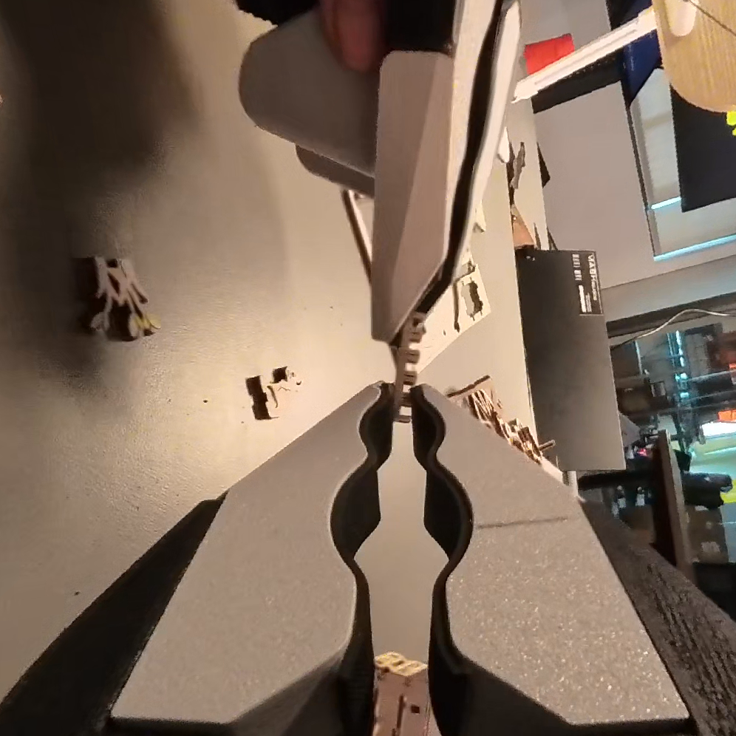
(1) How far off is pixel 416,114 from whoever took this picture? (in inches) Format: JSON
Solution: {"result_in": 5.3}
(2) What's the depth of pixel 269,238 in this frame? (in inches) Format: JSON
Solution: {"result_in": 8.5}
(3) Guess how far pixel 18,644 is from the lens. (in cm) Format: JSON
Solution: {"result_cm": 11.1}
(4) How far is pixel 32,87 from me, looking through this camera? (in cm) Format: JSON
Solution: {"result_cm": 14.8}
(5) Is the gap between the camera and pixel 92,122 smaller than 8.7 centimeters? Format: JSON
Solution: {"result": false}
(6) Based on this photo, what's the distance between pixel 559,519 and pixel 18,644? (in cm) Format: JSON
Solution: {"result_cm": 10.2}
